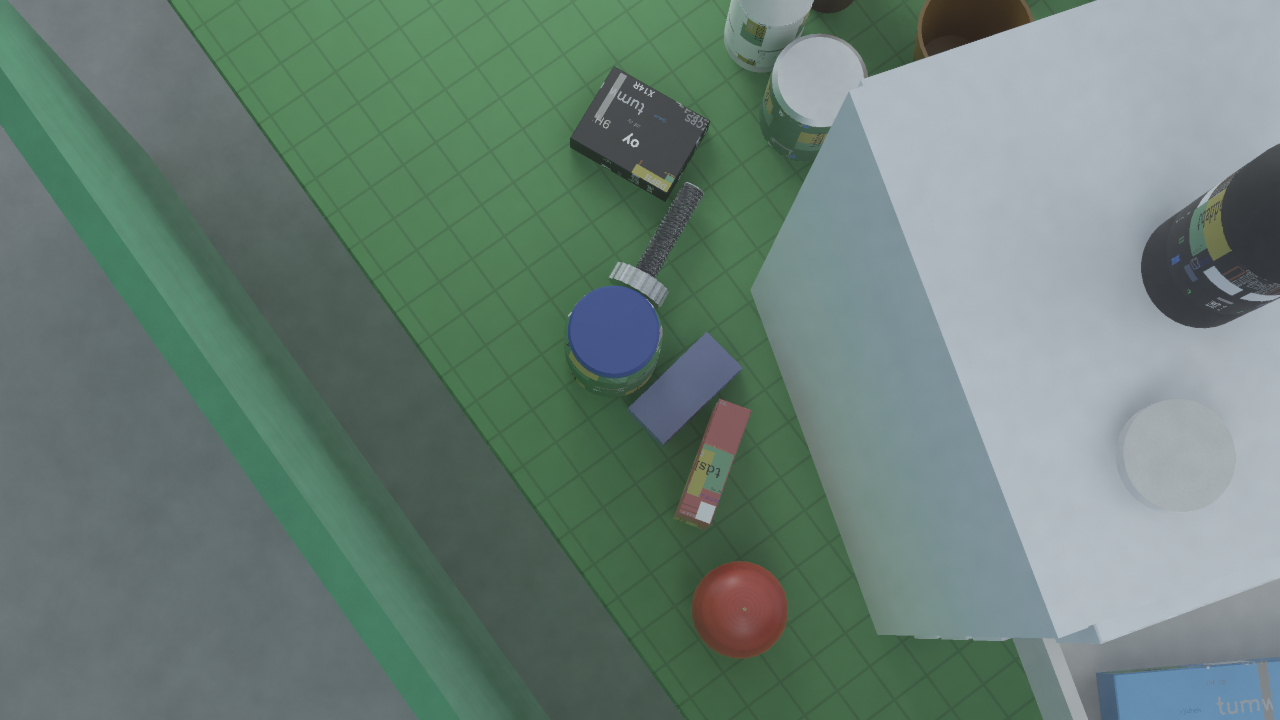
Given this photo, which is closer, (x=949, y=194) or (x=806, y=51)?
(x=949, y=194)

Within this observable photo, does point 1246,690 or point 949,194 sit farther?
point 1246,690

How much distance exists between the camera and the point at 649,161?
1.438 meters

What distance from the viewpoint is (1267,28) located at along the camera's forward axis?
3.047ft

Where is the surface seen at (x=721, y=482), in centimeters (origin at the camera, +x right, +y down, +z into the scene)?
(6.2, 9.3, 135.7)

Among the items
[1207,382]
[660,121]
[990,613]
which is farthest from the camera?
[660,121]

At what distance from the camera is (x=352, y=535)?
121.4 cm

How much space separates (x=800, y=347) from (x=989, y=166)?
0.417 meters

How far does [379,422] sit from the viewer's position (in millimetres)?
2084

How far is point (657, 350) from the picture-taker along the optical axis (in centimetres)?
135.5

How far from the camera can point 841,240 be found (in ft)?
3.460

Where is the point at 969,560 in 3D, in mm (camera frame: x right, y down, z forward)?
(185, 113, 1011)

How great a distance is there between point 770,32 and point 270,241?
91.1 centimetres

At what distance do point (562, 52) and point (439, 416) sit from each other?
707mm

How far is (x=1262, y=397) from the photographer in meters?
0.900

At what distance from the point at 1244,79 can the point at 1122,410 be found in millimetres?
186

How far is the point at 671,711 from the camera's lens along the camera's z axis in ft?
6.712
